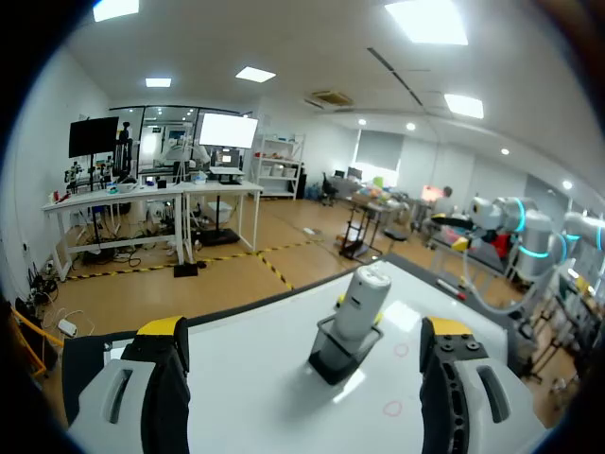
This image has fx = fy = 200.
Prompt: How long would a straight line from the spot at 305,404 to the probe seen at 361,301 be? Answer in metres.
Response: 0.188 m

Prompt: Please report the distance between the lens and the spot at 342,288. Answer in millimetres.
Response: 534 mm

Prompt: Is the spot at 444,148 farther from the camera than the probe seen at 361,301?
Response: yep

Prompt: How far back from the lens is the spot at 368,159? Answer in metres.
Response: 5.387 m

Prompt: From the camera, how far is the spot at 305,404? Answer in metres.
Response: 0.218 m

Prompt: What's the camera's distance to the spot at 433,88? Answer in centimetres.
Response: 186.9 cm

